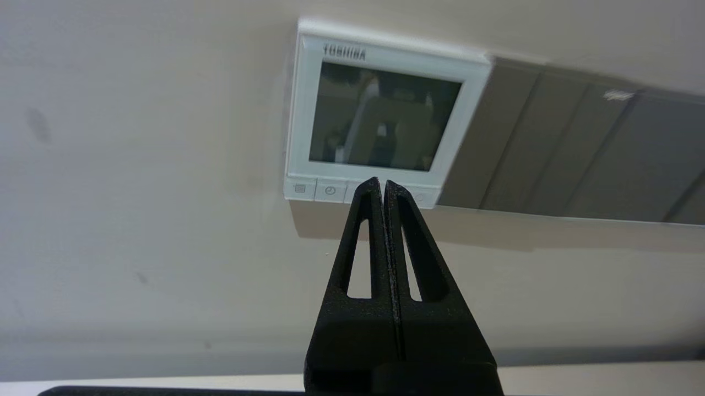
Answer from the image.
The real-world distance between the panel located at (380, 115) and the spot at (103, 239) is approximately 175 millimetres.
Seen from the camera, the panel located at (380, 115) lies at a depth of 163 millimetres.
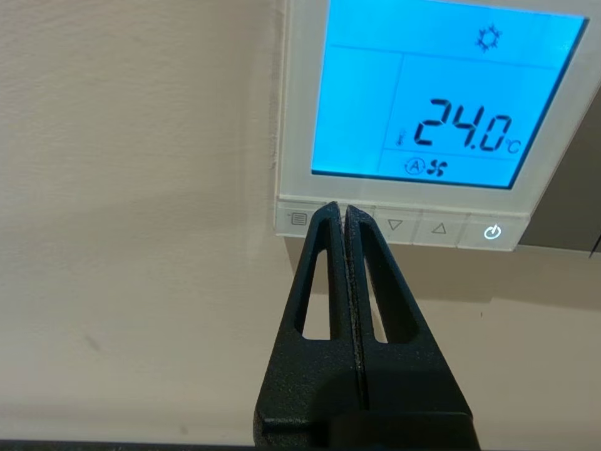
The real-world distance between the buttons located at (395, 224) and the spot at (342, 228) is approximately 21 millimetres.
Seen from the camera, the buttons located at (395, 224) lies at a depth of 134 millimetres.
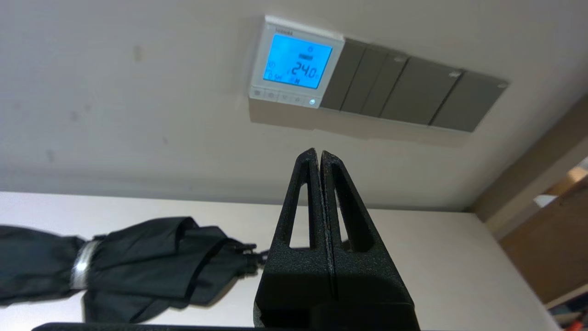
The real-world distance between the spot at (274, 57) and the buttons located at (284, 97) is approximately 48 millimetres.
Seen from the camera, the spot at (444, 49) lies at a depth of 350 millimetres.
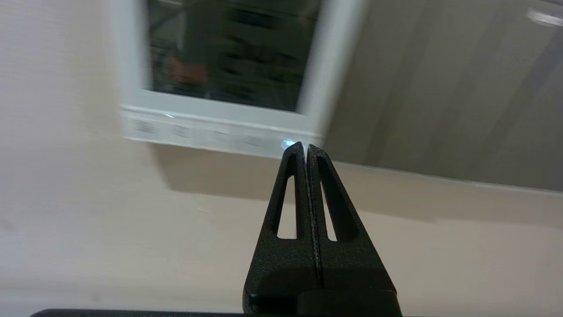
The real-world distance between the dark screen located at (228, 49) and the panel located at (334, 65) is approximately 41 millimetres.
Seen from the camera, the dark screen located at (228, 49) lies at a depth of 105 millimetres.
